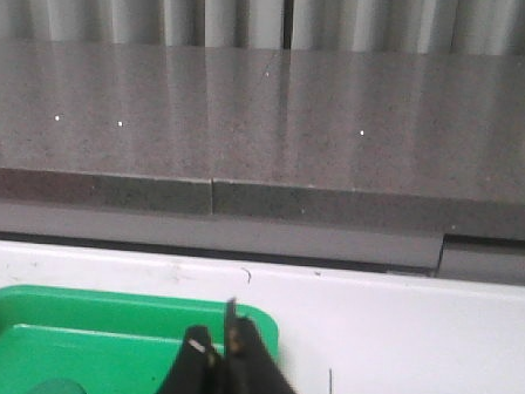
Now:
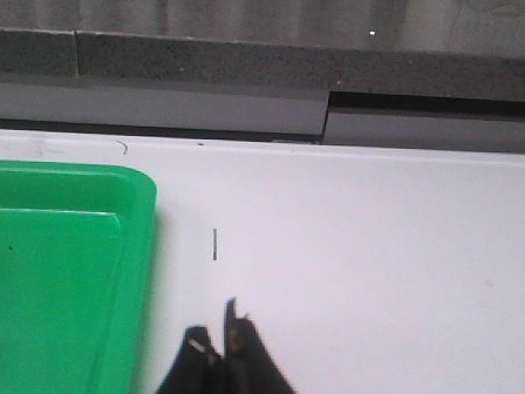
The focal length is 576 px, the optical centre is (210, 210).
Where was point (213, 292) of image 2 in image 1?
out of view
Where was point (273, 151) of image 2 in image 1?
[387, 286]
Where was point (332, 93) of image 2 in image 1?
[446, 235]
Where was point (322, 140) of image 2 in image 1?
[437, 272]
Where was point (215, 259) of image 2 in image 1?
out of view
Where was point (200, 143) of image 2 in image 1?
[317, 273]
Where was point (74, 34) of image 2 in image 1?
[211, 182]
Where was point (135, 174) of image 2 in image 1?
[261, 315]
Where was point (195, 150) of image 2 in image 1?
[312, 281]
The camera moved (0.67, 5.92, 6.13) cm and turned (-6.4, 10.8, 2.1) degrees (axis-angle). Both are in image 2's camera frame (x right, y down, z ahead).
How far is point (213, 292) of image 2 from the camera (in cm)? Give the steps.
Same point in image 1: out of view, so can't triangulate
Estimated depth ≈ 35.8 cm
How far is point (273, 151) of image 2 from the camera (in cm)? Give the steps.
Same point in image 1: (387, 286)
Lens distortion: small
With the camera's turn undone = (387, 286) rotated by (6.4, -10.8, -2.1) degrees = (274, 215)
Shift in y = 215 − 151 = 64 px
Pixels from centre = 215 − 210 = 5 px
Depth = (focal length × move down − pixels from centre × move ahead) ÷ shift = (576 × 5.92 − 5 × 6.13) ÷ 64 = (3409.92 − 30.65) ÷ 64 = 3379.27 ÷ 64 = 52.8 cm
